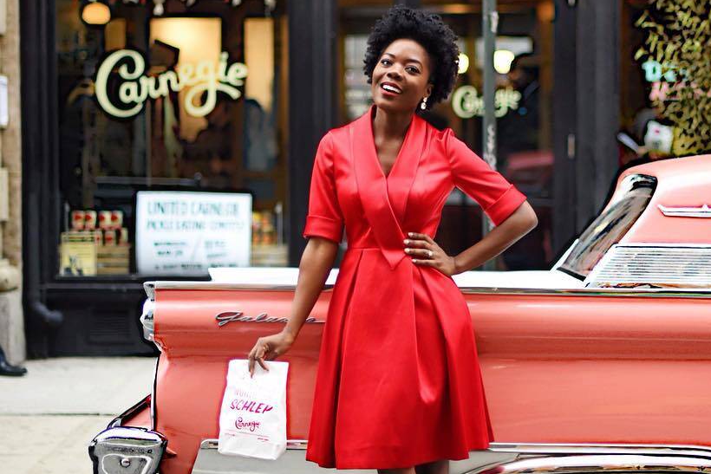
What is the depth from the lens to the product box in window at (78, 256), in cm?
1107.8
